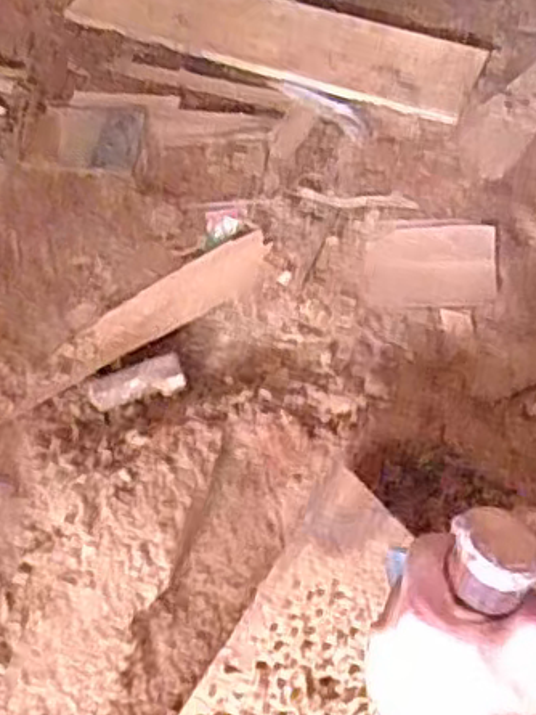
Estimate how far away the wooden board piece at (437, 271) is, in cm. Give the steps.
Edge pixels: (360, 268), (498, 268)
Physical span ≈ 11.2 cm
Apparent span = 498 − 360 = 138 px
Focal length ≈ 950 px
Distance = focal length × physical span / apparent span = 950 × 11.2 / 138 = 77.1 cm
